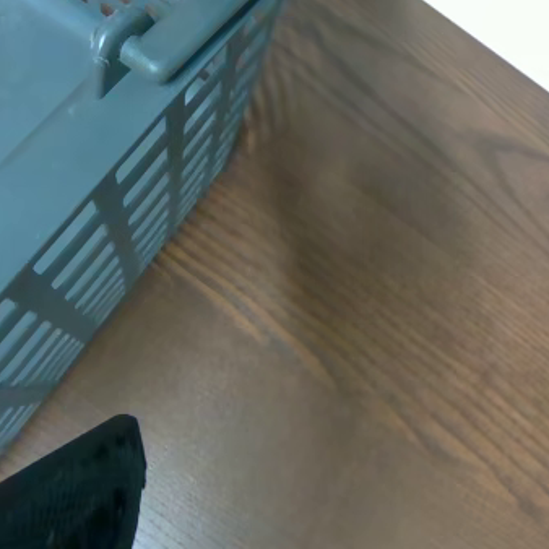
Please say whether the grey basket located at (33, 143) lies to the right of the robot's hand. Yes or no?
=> No.
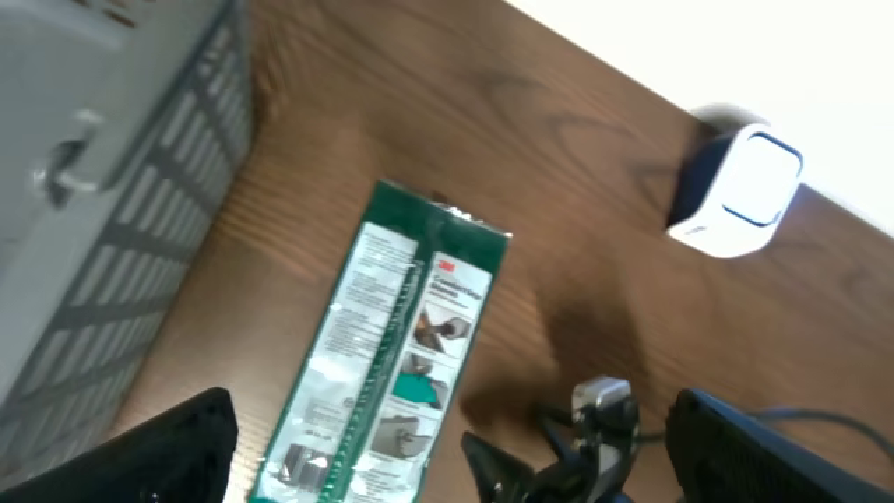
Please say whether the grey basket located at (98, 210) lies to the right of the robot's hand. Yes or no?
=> No.
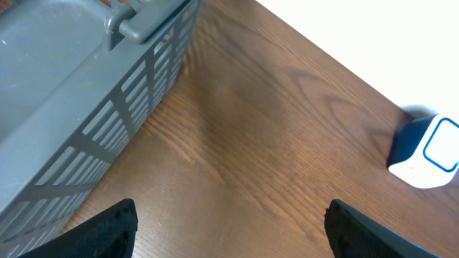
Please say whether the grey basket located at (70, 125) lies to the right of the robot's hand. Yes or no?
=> No.
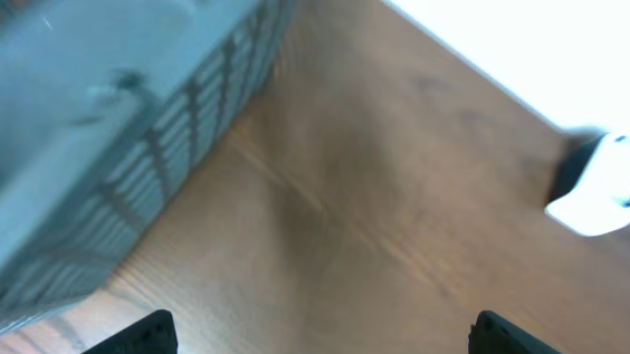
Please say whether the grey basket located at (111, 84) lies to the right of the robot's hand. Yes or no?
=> No.
